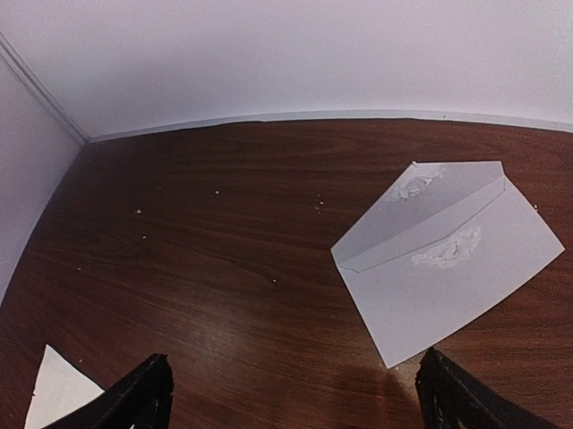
the envelope at <452, 239> distance from fingertips = 23.9 cm.
gripper translation to the paper at <63, 391> = Left by 31.7 cm, down by 25.4 cm and forward by 10.0 cm.
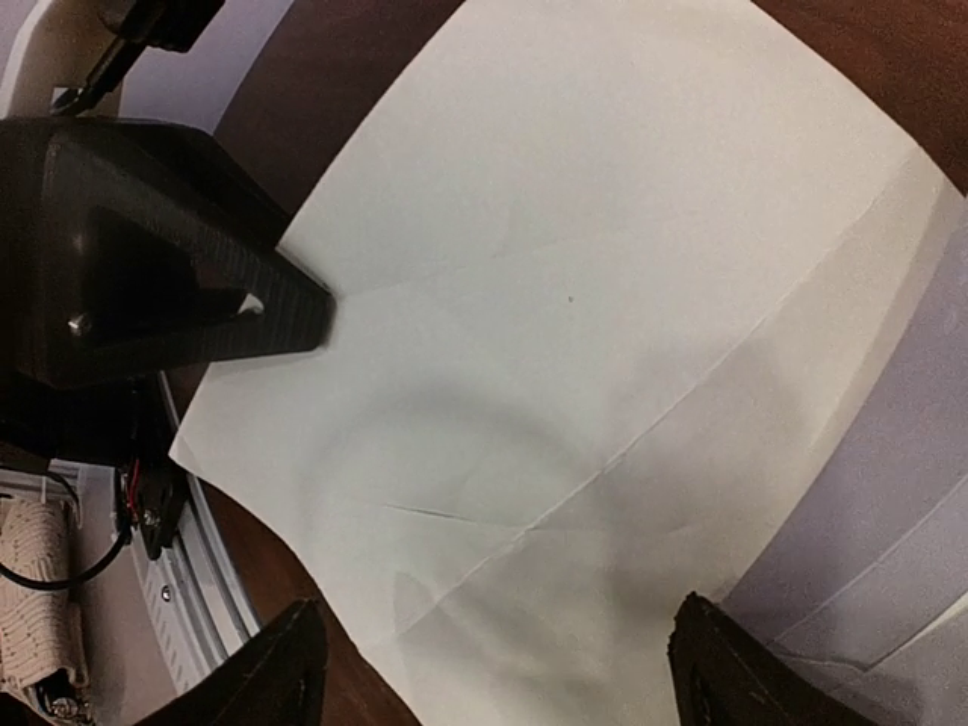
the sheet at <626, 248> distance from fingertips = 8.9 cm.
